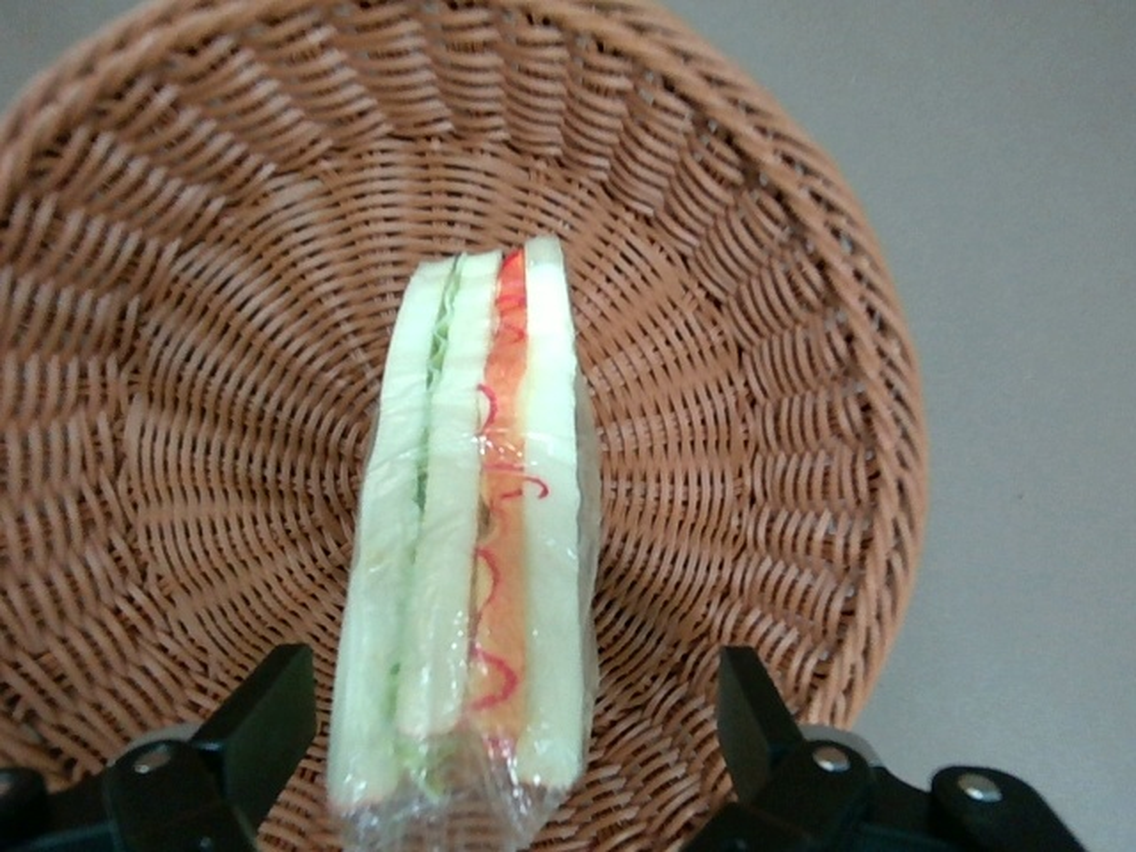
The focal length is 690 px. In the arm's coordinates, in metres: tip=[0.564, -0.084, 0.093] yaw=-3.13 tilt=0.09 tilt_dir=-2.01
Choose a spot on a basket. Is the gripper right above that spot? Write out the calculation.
Basket: at (235, 176)
Where the gripper would land: (521, 655)
Gap right in the picture ≈ -0.090 m
Gap up in the picture ≈ 0.130 m
Picture right, in the arm's axes = (cos(yaw), sin(yaw)) = (cos(-3.13), sin(-3.13)) = (-1.000, -0.012)
Picture up, in the arm's axes = (-sin(yaw), cos(yaw)) = (0.012, -1.000)
Move = gap right × picture right + gap up × picture up = -0.090 × (-1.000, -0.012) + 0.130 × (0.012, -1.000) = (0.092, -0.129) m
Goal = tip + move = (0.564, -0.084) + (0.092, -0.129) = (0.656, -0.213) m
Distance to move = √(0.092² + (-0.129)²) = 0.158 m
Lined up (within 0.02 m)? 0.158 ≥ 0.02, so no
